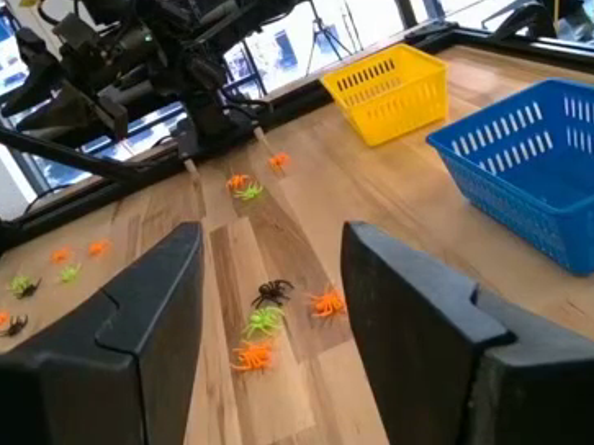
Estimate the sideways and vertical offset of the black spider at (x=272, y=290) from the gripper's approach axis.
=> 22 millimetres to the right / 193 millimetres down.
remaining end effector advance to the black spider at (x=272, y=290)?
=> 261 millimetres.
